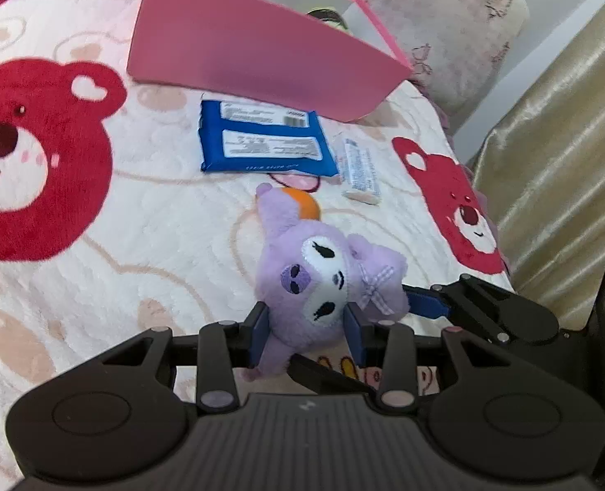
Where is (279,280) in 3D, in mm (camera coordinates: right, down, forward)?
(-11, 17, 153)

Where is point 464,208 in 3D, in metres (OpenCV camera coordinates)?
(0.252, -0.056, 0.429)

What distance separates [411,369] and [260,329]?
71 mm

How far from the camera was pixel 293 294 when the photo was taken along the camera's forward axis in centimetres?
15.1

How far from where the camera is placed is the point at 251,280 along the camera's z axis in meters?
0.22

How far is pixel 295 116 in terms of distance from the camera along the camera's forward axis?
0.29m

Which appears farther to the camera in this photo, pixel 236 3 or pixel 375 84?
pixel 375 84

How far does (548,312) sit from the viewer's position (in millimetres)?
145

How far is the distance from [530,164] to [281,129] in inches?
28.73

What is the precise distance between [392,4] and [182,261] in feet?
1.76

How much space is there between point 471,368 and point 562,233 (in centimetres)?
81.8

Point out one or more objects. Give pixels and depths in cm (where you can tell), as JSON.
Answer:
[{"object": "purple plush toy", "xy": [322, 285], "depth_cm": 15.1}, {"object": "gold curtain", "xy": [561, 149], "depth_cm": 56.5}, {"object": "ball", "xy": [302, 202]}]

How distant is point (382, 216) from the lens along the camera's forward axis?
1.062 feet

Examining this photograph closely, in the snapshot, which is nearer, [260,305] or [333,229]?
[260,305]

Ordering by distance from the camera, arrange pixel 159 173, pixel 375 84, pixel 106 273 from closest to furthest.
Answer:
1. pixel 106 273
2. pixel 159 173
3. pixel 375 84

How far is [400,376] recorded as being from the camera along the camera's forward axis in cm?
6.9

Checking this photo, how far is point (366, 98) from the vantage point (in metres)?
0.33

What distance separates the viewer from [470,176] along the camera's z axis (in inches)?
20.00
